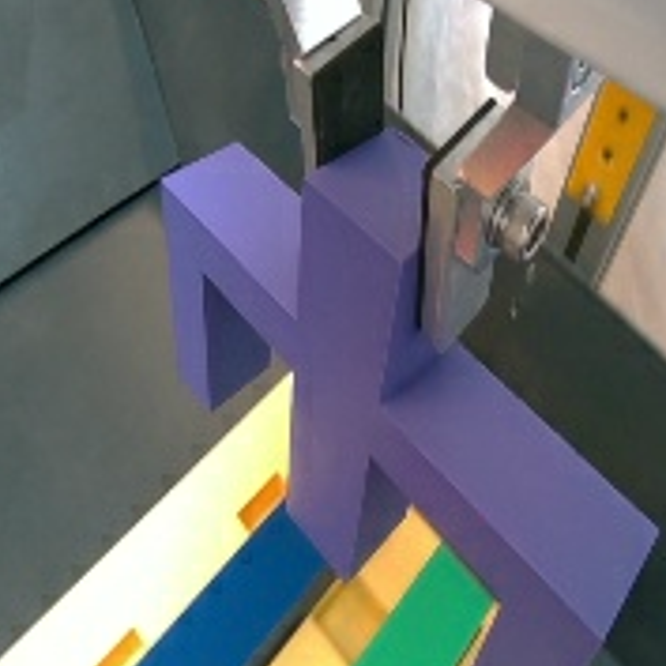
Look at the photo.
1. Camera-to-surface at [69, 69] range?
About 50.7 centimeters
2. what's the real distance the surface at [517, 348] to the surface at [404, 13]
About 22.5 centimeters
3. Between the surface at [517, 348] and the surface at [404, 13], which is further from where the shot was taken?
The surface at [404, 13]
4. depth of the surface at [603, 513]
About 13.4 centimeters
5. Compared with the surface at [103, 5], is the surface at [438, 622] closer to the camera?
Yes
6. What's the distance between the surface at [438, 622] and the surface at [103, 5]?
About 46.6 centimeters
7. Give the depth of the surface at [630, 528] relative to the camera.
About 13.2 centimeters
